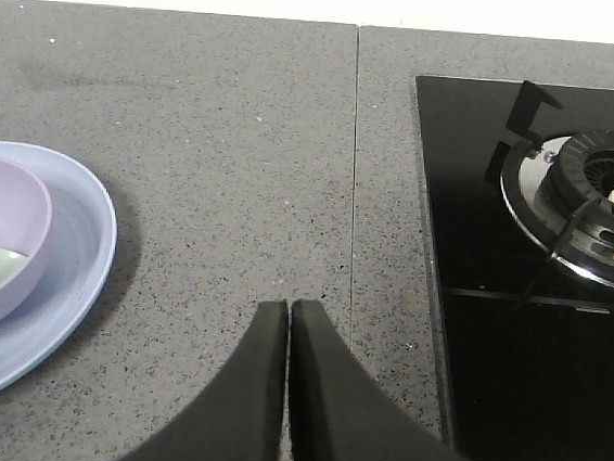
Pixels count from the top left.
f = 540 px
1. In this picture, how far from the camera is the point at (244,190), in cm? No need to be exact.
43 cm
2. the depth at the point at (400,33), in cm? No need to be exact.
62 cm
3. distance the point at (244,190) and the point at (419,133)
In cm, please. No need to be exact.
17 cm
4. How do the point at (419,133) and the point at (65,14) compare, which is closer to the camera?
The point at (419,133)
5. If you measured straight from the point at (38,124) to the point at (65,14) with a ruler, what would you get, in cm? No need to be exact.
21 cm
